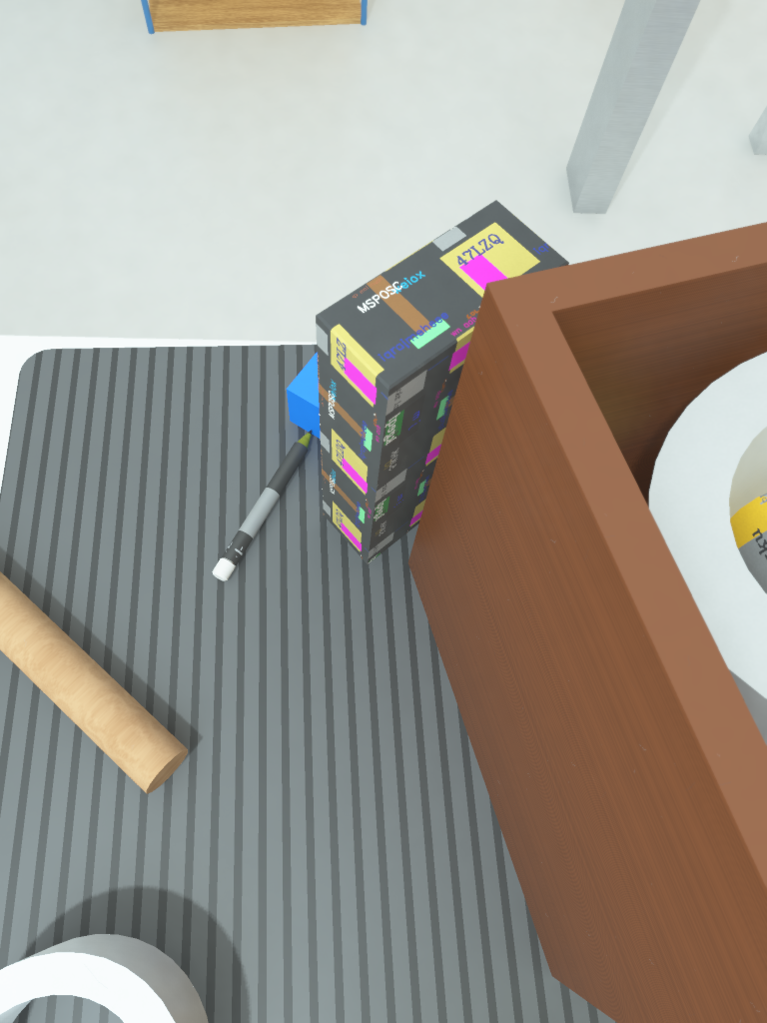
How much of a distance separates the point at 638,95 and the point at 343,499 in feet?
4.363

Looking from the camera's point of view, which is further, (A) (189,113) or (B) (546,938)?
(A) (189,113)

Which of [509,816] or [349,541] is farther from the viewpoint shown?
[349,541]

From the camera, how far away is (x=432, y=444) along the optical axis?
0.305 m

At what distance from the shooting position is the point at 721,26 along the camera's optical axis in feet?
6.149

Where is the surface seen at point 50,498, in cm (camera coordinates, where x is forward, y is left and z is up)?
(39.0, 18.0, 0.7)

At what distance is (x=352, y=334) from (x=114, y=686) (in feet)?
0.675

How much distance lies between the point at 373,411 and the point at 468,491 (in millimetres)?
43

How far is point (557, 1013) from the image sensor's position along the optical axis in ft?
1.021

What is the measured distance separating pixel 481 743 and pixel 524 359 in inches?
8.28

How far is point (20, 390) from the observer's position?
415 millimetres

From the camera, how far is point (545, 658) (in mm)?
218

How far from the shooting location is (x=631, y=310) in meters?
0.196

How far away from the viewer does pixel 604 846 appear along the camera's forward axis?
211 mm

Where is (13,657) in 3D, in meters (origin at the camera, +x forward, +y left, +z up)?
(0.336, 0.173, -0.068)

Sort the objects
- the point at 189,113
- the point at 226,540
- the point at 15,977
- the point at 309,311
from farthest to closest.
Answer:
the point at 189,113, the point at 309,311, the point at 226,540, the point at 15,977

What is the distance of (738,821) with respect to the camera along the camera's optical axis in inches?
5.45
